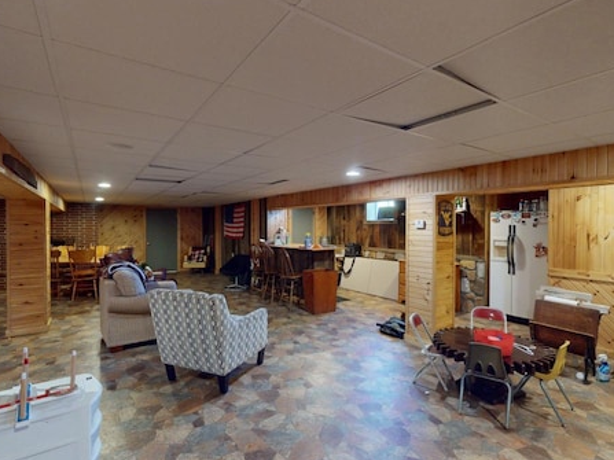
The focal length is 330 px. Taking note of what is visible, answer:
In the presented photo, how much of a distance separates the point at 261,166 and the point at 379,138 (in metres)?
1.69

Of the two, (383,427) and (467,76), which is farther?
(383,427)

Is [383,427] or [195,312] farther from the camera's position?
[195,312]

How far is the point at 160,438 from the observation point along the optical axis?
7.94 ft

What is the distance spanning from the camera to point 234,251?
1018 cm

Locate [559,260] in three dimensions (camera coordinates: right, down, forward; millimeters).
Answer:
(3477, 414, 4443)

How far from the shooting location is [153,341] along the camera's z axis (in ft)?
14.6

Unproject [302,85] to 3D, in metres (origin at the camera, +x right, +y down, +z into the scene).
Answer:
(-0.02, -0.74, 1.67)

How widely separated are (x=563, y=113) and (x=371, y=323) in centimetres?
403

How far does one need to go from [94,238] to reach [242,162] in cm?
844

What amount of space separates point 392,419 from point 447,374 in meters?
1.13

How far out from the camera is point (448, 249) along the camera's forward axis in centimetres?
456

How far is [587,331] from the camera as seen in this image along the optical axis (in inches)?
136

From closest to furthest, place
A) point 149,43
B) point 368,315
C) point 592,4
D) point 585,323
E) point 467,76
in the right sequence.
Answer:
point 592,4 → point 149,43 → point 467,76 → point 585,323 → point 368,315

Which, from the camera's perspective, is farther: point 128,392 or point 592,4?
point 128,392

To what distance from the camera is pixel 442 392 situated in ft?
10.1

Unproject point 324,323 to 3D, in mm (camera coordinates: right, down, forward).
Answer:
(295, 1514, 5308)

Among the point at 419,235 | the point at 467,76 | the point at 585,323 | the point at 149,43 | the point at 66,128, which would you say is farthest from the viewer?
the point at 419,235

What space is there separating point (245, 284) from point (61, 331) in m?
4.04

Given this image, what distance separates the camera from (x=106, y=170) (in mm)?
4250

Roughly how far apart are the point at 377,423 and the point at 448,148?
2463 millimetres

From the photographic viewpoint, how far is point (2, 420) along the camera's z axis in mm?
1673

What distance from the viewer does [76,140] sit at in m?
2.77
